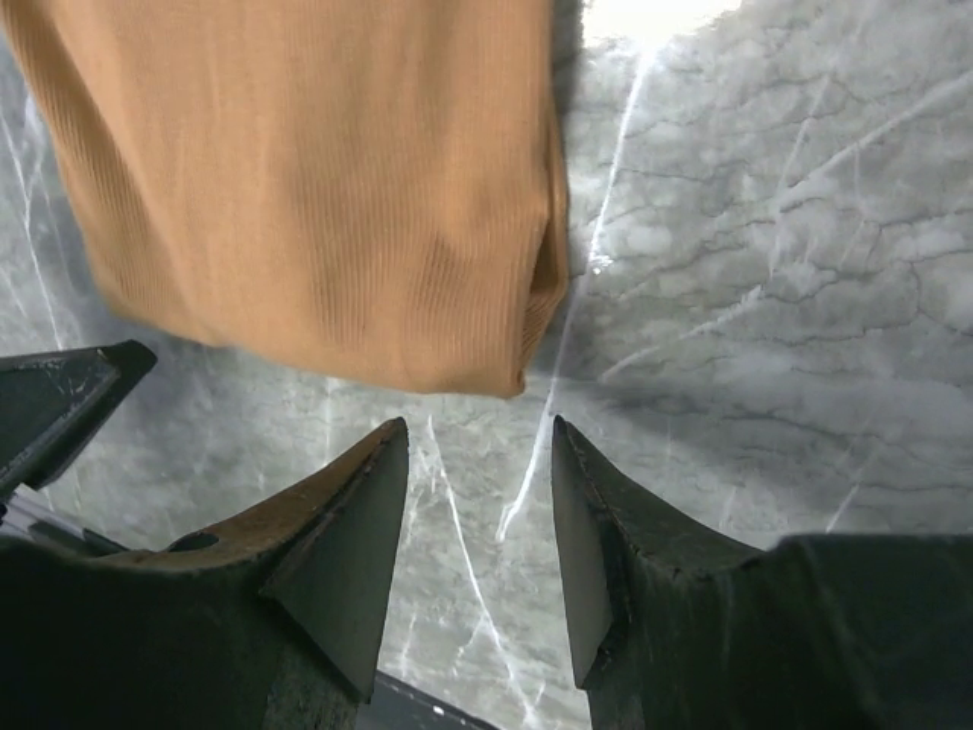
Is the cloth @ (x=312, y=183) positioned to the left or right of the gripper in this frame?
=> left
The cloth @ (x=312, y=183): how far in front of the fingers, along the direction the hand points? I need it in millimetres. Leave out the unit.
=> 48
